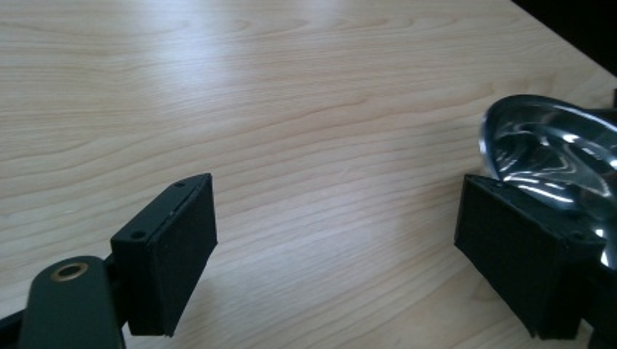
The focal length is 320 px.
Input: How far does the camera sit from the spot at pixel x=259, y=95?
Output: roughly 7.4 inches
Input: Is the spot at pixel x=134, y=234 nearer the camera than the spot at pixel x=141, y=118 is? Yes or no?
Output: yes
Input: How far off is the spot at pixel x=377, y=210 from whoever took this picture?
Output: roughly 6.2 inches
Input: What is the depth value of the spot at pixel x=393, y=37?
Output: roughly 10.7 inches
Input: Given the spot at pixel x=431, y=47 and the spot at pixel x=101, y=252, return the one farther from the camera.
Output: the spot at pixel x=431, y=47
Input: Tell me how far it is between the spot at pixel x=101, y=252 and the spot at pixel x=259, y=95.
Output: roughly 4.5 inches
Input: Distance between the spot at pixel x=431, y=47 and the spot at pixel x=393, y=37 please
Output: roughly 1.4 inches
